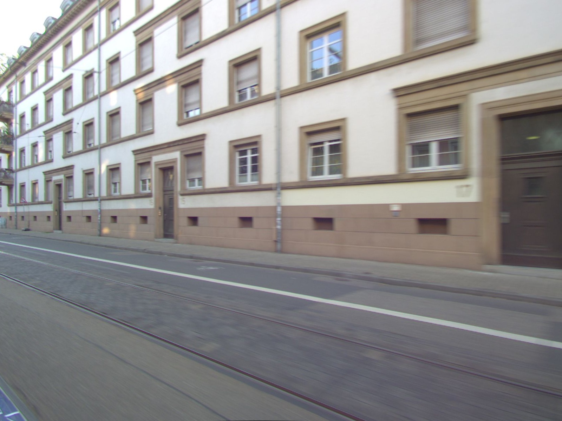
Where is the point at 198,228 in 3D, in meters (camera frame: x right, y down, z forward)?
(-3.66, 0.76, 15.31)

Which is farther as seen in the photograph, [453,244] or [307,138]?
[307,138]

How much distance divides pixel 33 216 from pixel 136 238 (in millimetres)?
17382

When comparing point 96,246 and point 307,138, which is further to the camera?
point 96,246

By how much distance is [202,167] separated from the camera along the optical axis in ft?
50.6

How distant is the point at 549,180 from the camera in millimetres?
8182

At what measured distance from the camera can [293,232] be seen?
12.1 meters

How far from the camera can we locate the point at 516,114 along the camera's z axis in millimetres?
8485

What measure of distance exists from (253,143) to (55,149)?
20635mm

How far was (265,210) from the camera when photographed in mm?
12888

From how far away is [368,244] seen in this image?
10.5 metres

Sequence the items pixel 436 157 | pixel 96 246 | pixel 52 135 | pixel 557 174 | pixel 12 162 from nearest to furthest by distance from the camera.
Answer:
pixel 557 174 → pixel 436 157 → pixel 96 246 → pixel 52 135 → pixel 12 162

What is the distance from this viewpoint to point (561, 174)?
8047 mm

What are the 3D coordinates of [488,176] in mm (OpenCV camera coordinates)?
(4895, -783, 8582)

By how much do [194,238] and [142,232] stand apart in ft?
14.4

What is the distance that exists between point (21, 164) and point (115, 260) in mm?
28411

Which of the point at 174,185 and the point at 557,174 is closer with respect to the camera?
the point at 557,174

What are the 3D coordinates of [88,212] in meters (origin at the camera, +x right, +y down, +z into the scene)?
(-12.60, 0.10, 22.25)

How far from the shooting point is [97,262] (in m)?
11.1

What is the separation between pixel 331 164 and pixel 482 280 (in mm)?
5779

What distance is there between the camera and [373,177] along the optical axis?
10.2 metres

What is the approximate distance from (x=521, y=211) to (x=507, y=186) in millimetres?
621

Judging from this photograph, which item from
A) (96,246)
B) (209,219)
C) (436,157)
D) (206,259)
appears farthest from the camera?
(96,246)
